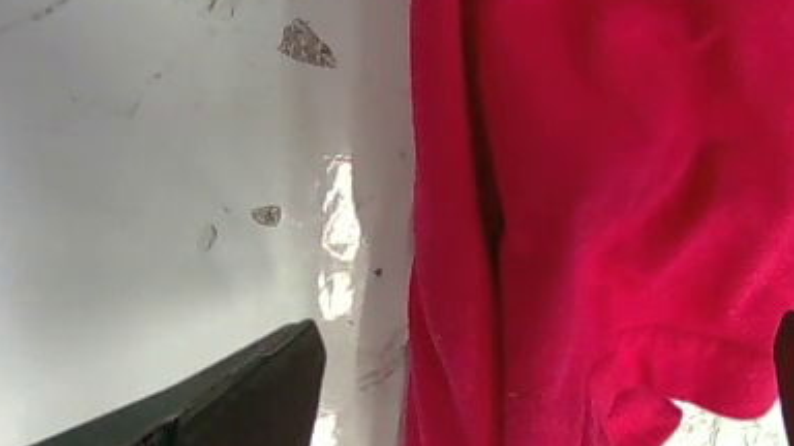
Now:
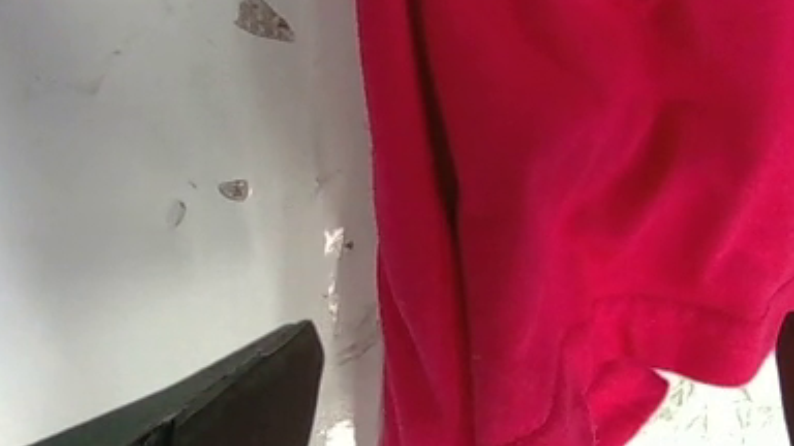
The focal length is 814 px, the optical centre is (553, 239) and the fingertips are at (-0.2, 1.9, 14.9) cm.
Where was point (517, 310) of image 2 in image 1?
[554, 350]
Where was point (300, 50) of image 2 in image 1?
[341, 76]
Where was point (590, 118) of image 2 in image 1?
[635, 157]
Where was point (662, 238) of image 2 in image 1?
[693, 273]
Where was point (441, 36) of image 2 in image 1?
[493, 71]
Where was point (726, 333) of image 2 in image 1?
[746, 367]
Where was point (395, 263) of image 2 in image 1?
[433, 298]
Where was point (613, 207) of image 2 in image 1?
[647, 242]
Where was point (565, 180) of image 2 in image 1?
[606, 218]
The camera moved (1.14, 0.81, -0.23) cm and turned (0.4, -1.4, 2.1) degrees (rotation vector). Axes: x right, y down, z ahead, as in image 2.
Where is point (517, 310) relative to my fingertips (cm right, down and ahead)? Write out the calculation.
Same point in image 1: (554, 350)
Lens distortion: small
Without the rotation = (554, 350) rotated by (-0.4, 1.4, -2.1) degrees = (578, 355)
Shift in x = 578 - 517 = 61 px
Pixels from centre = 578 - 553 = 25 px
Depth = (focal length * move right - pixels from centre * move ahead) / shift = (814 * 1.14 - 25 * (-0.23)) / 61 = (927.96 - (-5.75)) / 61 = 933.71 / 61 = 15.3 cm
Right of the camera = (x - centre x) * depth / focal length = (517 - 553) * 15.3 / 814 = -0.7 cm
Down from the camera = (y - centre y) * depth / focal length = (310 - 239) * 15.3 / 814 = 1.3 cm
From the fingertips = (right, down, depth) - fingertips = (-0.7, 1.3, 15.3) - (-0.2, 1.9, 14.9) = (-0.5, -0.6, 0.4) cm
Between the fingers? maybe
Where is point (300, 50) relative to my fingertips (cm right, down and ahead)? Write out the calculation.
Same point in image 1: (341, 76)
Lens distortion: small
Without the rotation = (341, 76) rotated by (-0.4, 1.4, -2.1) degrees = (357, 90)
Shift in x = 357 - 300 = 57 px
Pixels from centre = 357 - 553 = -196 px
Depth = (focal length * move right - pixels from centre * move ahead) / shift = (814 * 1.14 - (-196) * (-0.23)) / 57 = (927.96 - 45.08) / 57 = 882.88 / 57 = 15.5 cm
Right of the camera = (x - centre x) * depth / focal length = (300 - 553) * 15.5 / 814 = -4.8 cm
Down from the camera = (y - centre y) * depth / focal length = (50 - 239) * 15.5 / 814 = -3.6 cm
From the fingertips = (right, down, depth) - fingertips = (-4.8, -3.6, 15.5) - (-0.2, 1.9, 14.9) = (-4.6, -5.5, 0.6) cm
Between the fingers? no
